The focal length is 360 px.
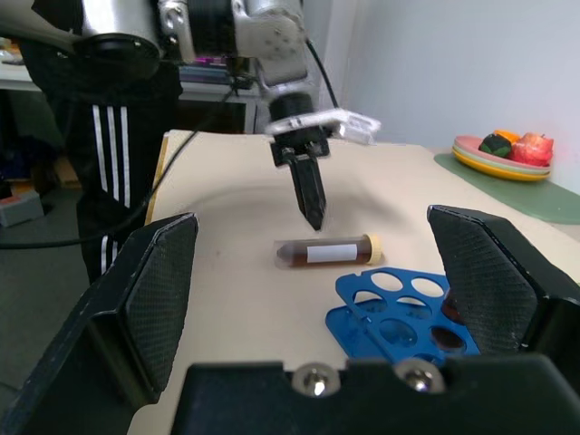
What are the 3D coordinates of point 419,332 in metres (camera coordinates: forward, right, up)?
(0.255, 0.095, -0.083)

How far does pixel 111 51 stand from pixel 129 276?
0.26m

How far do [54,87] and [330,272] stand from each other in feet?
2.53

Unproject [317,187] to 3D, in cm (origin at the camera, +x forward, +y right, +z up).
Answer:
(36.2, 3.1, 3.0)

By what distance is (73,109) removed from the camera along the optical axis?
800 millimetres

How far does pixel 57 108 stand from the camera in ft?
2.66

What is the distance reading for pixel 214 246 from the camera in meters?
0.38

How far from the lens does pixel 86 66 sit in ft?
0.92

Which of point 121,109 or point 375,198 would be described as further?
point 121,109

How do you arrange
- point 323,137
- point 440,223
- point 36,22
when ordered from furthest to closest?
point 323,137, point 36,22, point 440,223

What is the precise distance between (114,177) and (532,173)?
2.946ft

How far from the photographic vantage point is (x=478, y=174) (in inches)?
27.85

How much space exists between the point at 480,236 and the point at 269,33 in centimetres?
28.5

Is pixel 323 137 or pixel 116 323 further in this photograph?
pixel 323 137

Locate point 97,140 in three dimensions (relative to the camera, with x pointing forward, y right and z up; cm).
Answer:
(82.6, -43.9, 17.7)

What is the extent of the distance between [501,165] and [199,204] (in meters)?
0.57

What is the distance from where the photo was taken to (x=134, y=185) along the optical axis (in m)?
0.88

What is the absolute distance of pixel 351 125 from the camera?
0.35 metres

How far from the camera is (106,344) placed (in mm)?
61

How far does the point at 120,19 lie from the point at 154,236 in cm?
25.4

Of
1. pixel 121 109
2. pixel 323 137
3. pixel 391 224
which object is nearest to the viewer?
pixel 323 137

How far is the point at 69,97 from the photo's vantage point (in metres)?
0.79

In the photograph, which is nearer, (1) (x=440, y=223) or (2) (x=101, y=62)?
(1) (x=440, y=223)
